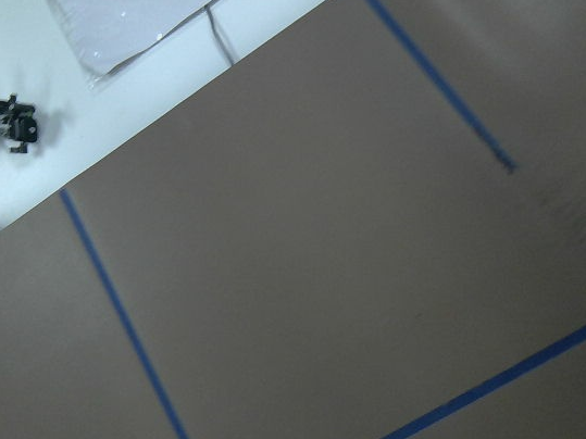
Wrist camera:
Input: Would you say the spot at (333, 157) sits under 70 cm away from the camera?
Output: Yes
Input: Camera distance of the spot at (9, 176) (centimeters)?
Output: 72 cm
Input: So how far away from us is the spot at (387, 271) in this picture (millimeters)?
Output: 471 mm
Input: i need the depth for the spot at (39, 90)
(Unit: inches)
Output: 29 in
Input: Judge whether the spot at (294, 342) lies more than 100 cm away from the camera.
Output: No
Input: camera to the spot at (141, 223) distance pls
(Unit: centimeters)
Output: 54 cm
